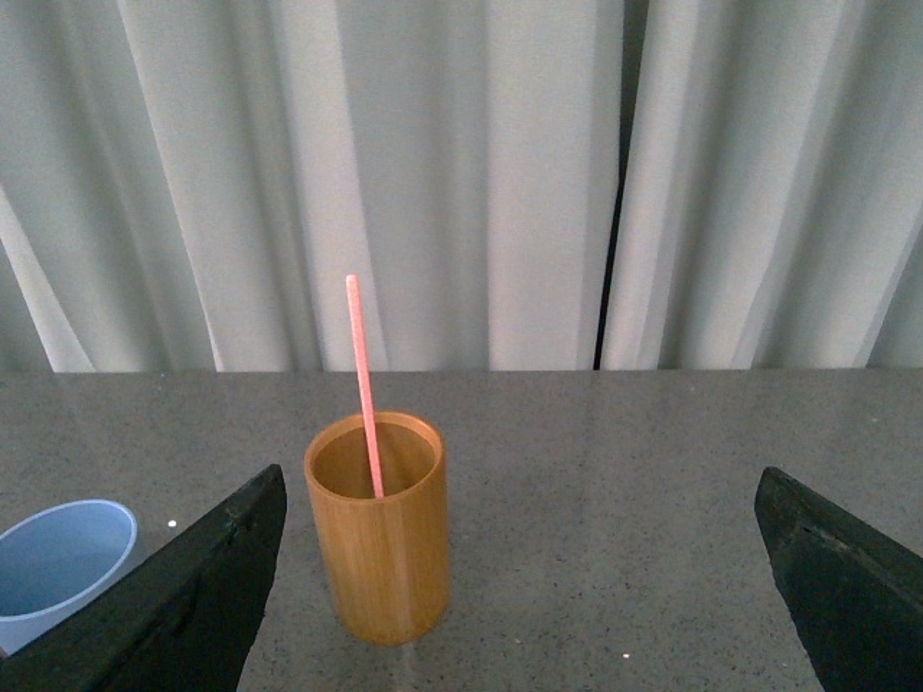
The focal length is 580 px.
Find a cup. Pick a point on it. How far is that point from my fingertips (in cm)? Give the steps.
Where the fingertips would meet: pixel (507, 482), depth ~ 10.0 cm
Cup: pixel (385, 544), depth ~ 31.5 cm
Forward = object depth - fingertip depth = 31.5 - 10.0 = 21.5 cm
Right of the fingertips ~ -5.0 cm
Down from the fingertips ~ 8.3 cm
Total distance = sqrt(forward**2 + right**2 + down**2) = sqrt(21.5**2 + (-5.0)**2 + 8.3**2) = 23.6 cm
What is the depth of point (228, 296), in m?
0.604
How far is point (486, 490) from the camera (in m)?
0.488
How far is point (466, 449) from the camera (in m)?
0.536
